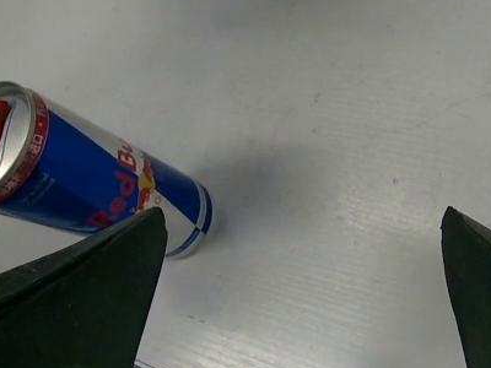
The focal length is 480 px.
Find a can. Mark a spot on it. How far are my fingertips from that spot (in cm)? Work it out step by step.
Where the fingertips would meet: pixel (300, 224), depth ≈ 14.9 cm
Can: pixel (17, 155), depth ≈ 18.3 cm
Ahead = object depth - fingertip depth = 18.3 - 14.9 = 3.4 cm
Right of the fingertips ≈ -10.9 cm
Down from the fingertips ≈ -2.2 cm
Straight-line distance = sqrt(ahead^2 + right^2 + down^2) = sqrt(3.4^2 + (-10.9)^2 + (-2.2)^2) = 11.6 cm
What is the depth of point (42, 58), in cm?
41.4
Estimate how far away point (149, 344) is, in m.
0.285
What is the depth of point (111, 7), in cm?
40.3
